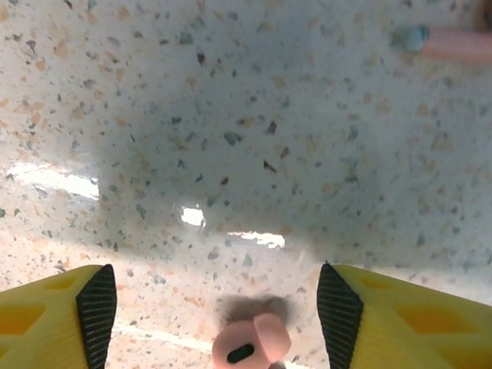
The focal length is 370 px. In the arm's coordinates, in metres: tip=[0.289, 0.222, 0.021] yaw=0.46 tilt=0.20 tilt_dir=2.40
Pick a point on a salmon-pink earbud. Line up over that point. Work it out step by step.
Salmon-pink earbud: at (430, 42)
Spot straight below the gripper: (218, 258)
Gap right in the picture ≈ 0.045 m
Gap up in the picture ≈ 0.058 m
Picture right, in the arm's axes = (cos(yaw), sin(yaw)) = (cos(0.46), sin(0.46)) = (0.896, 0.444)
Picture up, in the arm's axes = (-sin(yaw), cos(yaw)) = (-0.444, 0.896)
Move = gap right · picture right + gap up · picture up = 0.045 · (0.896, 0.444) + 0.058 · (-0.444, 0.896) = (0.015, 0.072) m
Goal = tip + move = (0.289, 0.222) + (0.015, 0.072) = (0.304, 0.294) m
Length of the move = √(0.015² + 0.072²) = 0.074 m
Lined up before the move (within 0.02 m)? 0.074 ≥ 0.02, so no
